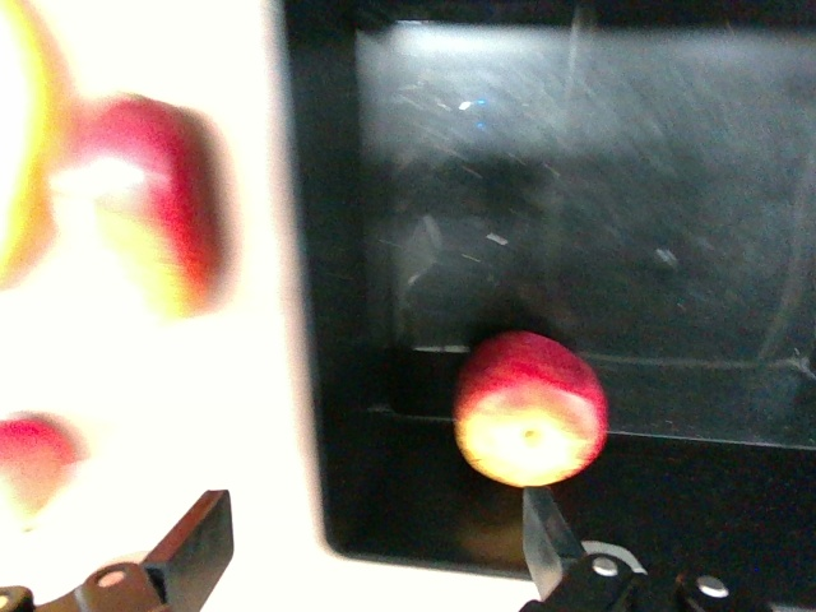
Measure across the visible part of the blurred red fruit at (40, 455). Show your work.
True size ≈ 6.3 cm
Edge pixels: (40, 417), (40, 510)
Size in pixels = 510 - 417 = 93 px
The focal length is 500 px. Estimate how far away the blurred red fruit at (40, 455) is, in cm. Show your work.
Depth = focal length × true size / size in pixels = 500 × 6.3 / 93 = 33.9 cm
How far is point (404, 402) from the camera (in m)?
0.303
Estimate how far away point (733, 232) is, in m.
0.236
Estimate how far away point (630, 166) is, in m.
0.230
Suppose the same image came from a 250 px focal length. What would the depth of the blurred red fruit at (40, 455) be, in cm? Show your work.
Depth = focal length × true size / size in pixels = 250 × 6.3 / 93 = 16.9 cm
